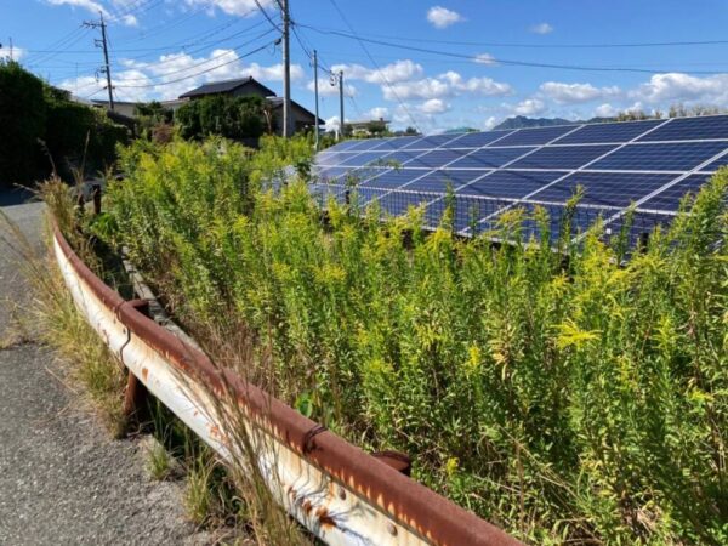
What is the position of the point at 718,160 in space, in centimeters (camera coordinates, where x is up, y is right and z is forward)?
(151, 478, 754)

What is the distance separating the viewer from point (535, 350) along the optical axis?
88.0 inches

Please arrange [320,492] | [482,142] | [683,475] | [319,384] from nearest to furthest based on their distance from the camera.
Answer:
[683,475]
[320,492]
[319,384]
[482,142]

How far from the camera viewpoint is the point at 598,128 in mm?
12430

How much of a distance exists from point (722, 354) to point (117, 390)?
3.74 meters

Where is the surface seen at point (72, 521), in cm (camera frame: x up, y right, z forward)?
(-127, -149, 287)

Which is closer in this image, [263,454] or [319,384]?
[263,454]

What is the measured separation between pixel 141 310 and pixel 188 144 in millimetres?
6083

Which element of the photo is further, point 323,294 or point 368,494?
point 323,294

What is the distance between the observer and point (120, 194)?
22.8 ft

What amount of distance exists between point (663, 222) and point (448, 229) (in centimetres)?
316

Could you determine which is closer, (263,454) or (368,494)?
(368,494)

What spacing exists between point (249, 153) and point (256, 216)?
8433mm

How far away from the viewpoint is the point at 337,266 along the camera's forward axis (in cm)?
354

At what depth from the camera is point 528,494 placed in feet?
6.92

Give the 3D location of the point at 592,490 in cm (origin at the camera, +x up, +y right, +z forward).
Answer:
(-77, 81, 198)

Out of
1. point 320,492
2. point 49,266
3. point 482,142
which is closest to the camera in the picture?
point 320,492

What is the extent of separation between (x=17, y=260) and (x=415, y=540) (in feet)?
28.5

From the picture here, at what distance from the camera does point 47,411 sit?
4.02 m

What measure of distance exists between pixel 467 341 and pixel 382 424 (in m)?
0.52

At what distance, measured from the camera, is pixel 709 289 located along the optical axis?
89.4 inches

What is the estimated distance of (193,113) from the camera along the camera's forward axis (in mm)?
52344

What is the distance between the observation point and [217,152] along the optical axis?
31.3ft
